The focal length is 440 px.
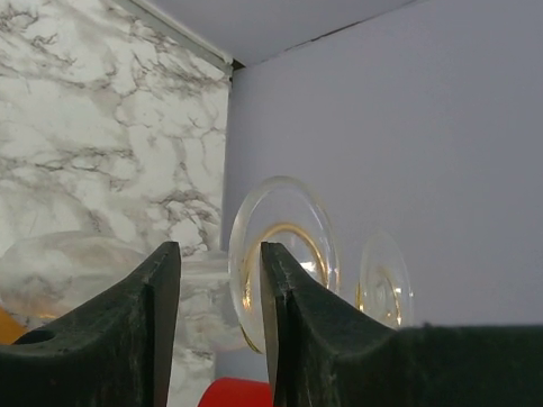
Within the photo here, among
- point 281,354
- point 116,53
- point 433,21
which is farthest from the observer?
point 433,21

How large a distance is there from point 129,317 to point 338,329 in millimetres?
39

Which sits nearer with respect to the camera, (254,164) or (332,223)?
(332,223)

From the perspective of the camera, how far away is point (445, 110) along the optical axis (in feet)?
1.798

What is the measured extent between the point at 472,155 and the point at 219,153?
34.5 centimetres

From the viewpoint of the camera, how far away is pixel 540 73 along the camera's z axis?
49.4 centimetres

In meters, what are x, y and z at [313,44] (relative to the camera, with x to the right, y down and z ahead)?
(0.064, -0.248, 0.689)

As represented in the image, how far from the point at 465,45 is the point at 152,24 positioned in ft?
1.323

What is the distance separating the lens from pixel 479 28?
54.3 centimetres

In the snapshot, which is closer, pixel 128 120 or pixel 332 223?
pixel 128 120

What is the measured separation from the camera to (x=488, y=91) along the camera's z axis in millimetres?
523

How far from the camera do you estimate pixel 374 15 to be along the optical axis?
62.9 cm

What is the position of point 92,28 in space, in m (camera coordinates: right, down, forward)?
(-0.212, -0.207, 0.504)

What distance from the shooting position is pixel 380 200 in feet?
1.890

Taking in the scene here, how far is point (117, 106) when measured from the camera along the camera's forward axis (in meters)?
0.521

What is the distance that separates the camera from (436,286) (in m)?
0.516

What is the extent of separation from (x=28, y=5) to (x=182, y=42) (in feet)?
0.755

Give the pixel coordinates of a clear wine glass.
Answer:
(64, 271)
